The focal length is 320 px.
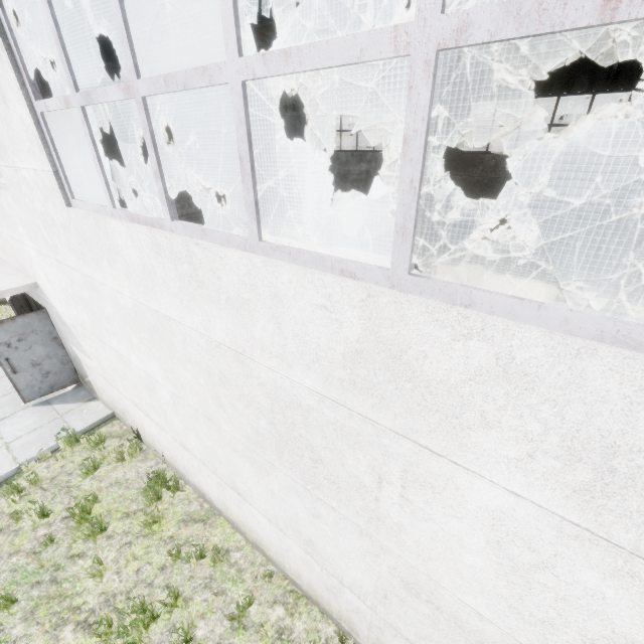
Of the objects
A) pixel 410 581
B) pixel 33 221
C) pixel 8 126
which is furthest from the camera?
pixel 33 221

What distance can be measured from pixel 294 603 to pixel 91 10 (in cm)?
1299

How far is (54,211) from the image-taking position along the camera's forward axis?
4.36m

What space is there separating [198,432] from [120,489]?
2993 millimetres

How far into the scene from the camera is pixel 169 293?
327 cm

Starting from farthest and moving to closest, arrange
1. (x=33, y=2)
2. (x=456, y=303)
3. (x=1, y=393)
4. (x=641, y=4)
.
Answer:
(x=1, y=393) → (x=33, y=2) → (x=456, y=303) → (x=641, y=4)

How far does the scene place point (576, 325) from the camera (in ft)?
4.27

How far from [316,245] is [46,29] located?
13.0 metres

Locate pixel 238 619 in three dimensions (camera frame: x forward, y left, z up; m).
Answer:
(4.25, 1.10, -3.93)

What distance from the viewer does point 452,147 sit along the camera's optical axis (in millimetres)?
15320

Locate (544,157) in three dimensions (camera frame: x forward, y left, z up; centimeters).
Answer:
(1345, -931, 687)

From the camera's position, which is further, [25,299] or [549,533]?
[25,299]

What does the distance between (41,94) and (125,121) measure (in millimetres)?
10607

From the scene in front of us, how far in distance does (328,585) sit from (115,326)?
4.53m

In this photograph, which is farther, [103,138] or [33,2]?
[103,138]

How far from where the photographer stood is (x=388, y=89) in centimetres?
1595

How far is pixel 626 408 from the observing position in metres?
1.26

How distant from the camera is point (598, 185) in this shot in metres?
12.8

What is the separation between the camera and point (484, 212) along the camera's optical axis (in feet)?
51.2

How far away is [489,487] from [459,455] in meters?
0.23

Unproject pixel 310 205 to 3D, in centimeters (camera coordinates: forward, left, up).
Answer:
(2164, 78, 781)

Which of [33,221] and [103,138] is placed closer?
[33,221]

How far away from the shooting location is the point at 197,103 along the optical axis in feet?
45.5
